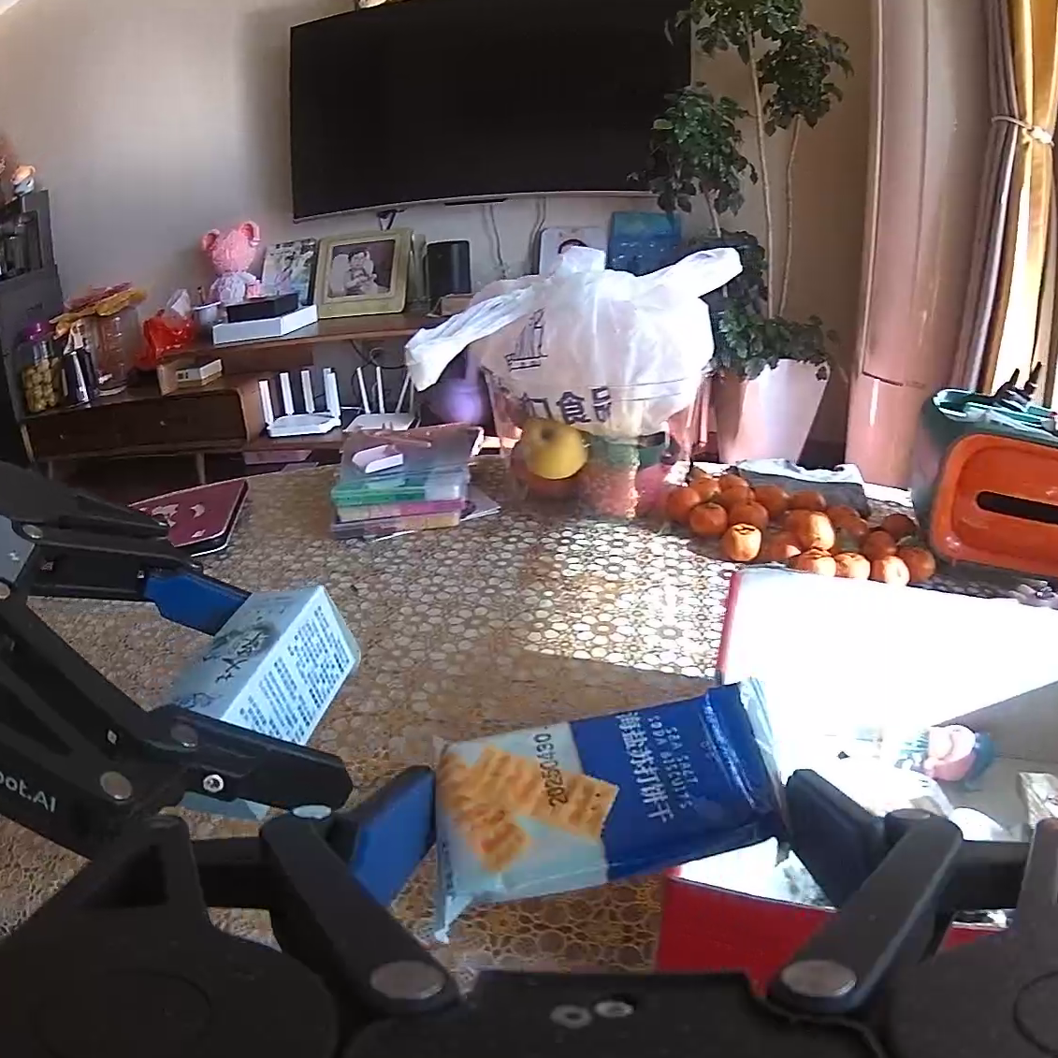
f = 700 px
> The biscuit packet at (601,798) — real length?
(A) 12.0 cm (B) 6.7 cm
B
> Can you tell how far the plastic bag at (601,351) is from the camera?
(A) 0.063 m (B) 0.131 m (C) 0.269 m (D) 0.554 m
D
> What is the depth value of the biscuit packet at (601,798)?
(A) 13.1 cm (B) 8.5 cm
A
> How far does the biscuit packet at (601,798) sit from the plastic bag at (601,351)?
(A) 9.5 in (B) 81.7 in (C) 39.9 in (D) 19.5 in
D
